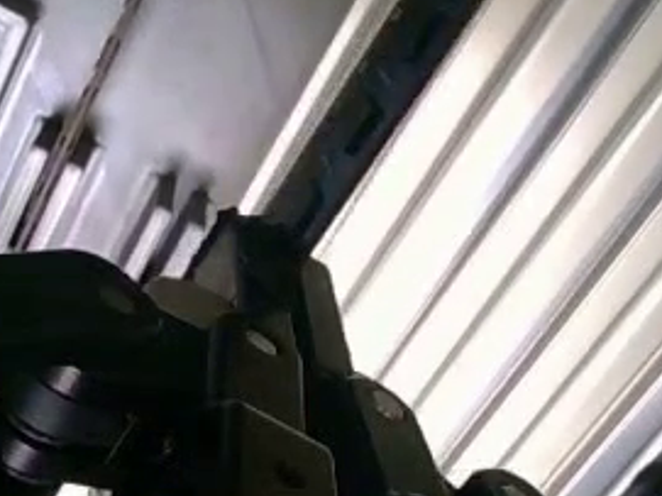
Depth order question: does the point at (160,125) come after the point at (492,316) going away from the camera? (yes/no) no
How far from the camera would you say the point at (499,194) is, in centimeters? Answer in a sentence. The distance from the camera to the point at (499,194) is 29.5 centimeters.
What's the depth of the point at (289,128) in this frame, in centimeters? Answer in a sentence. From the viewpoint of this photo, the point at (289,128) is 27.8 centimeters away.
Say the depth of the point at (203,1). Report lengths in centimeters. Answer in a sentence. Relative to the camera, the point at (203,1) sits at a depth of 25.8 centimeters.
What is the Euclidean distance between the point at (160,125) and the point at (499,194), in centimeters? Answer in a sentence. The point at (160,125) and the point at (499,194) are 10.2 centimeters apart.
